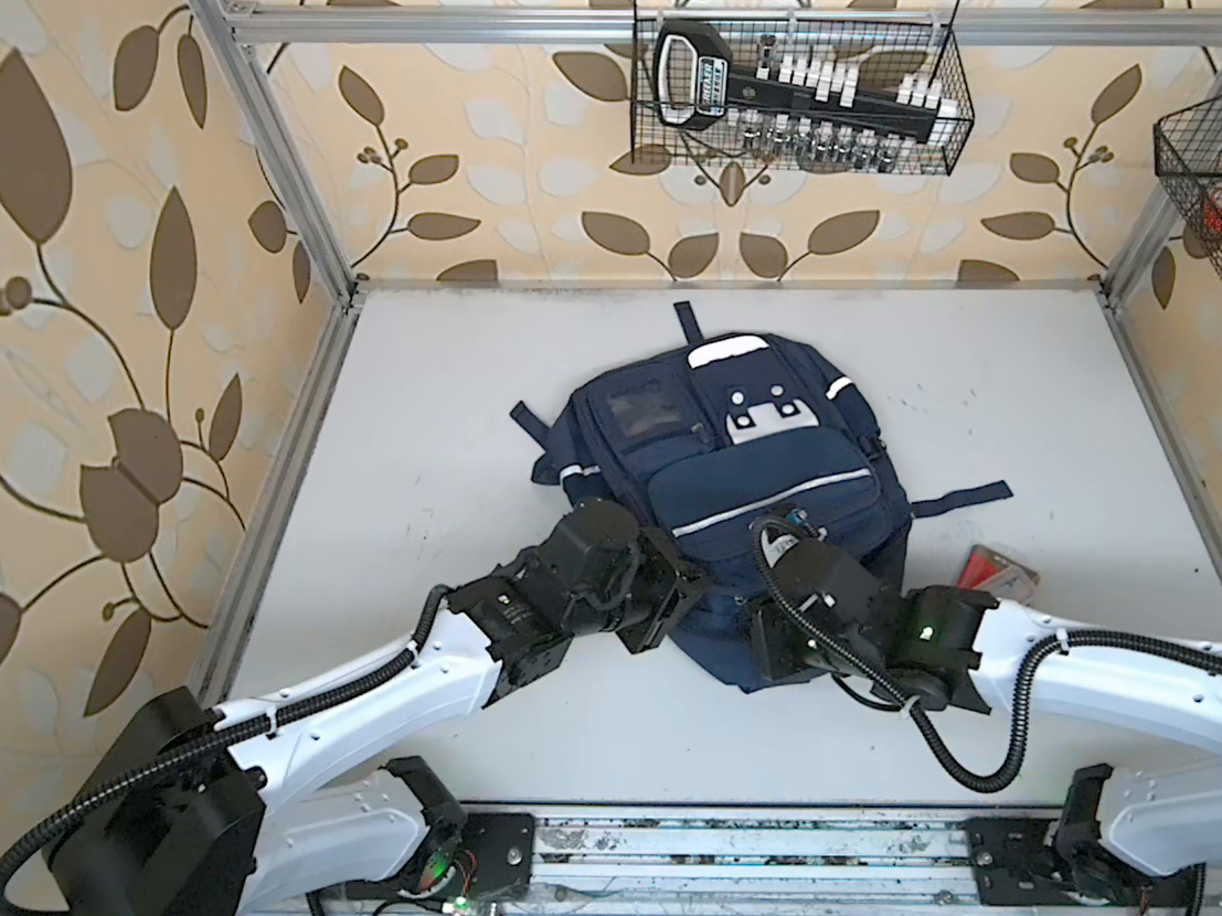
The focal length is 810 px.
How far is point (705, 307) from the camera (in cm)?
122.3
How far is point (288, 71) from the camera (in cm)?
100.9
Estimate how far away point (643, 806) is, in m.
0.79
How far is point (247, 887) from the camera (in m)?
0.44
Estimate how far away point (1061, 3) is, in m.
0.93
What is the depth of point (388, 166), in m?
1.11
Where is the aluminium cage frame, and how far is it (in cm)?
(245, 25), 93.3 cm
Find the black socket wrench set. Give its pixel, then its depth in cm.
(795, 108), 87.3 cm
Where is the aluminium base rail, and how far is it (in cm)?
(872, 862), 76.0 cm
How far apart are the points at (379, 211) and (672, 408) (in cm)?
52.9
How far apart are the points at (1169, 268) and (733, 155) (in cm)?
64.5
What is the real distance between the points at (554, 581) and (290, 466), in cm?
61.5
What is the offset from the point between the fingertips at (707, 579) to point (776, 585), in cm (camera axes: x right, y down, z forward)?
4.5, -5.0, -20.7
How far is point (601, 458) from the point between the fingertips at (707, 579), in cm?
21.9
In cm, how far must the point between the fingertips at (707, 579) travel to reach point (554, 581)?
22.4
